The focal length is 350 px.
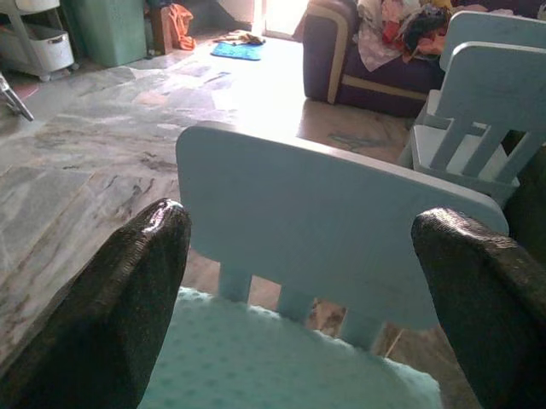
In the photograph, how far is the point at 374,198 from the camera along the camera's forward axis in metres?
0.369

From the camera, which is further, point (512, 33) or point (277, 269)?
point (512, 33)

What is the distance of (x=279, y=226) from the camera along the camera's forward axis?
16.56 inches

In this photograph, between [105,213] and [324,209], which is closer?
[324,209]

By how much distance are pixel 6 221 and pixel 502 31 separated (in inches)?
65.94

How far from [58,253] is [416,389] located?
1043 mm

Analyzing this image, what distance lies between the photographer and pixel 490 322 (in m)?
0.069

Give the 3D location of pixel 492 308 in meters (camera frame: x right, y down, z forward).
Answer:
(0.042, 0.021, 0.067)

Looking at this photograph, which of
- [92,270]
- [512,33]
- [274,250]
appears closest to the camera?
[92,270]

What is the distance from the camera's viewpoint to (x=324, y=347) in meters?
0.408

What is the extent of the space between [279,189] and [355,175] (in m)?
0.088

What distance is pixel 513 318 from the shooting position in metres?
0.062

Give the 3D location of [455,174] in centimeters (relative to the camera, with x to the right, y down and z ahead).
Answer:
(53.7, -7.9, 102.2)

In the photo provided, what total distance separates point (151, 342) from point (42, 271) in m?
1.133

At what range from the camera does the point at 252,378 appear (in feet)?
1.164

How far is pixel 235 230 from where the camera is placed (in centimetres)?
44.5

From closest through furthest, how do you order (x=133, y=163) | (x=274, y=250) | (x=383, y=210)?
(x=383, y=210)
(x=274, y=250)
(x=133, y=163)

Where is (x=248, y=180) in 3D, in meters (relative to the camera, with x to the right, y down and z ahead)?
(-0.030, -0.024, 0.408)

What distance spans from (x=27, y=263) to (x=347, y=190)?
1041 millimetres

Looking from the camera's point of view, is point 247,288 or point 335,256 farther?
point 247,288

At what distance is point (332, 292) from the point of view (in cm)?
44.1

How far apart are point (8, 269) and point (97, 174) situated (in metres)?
0.469

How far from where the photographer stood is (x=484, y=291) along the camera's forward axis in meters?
0.070
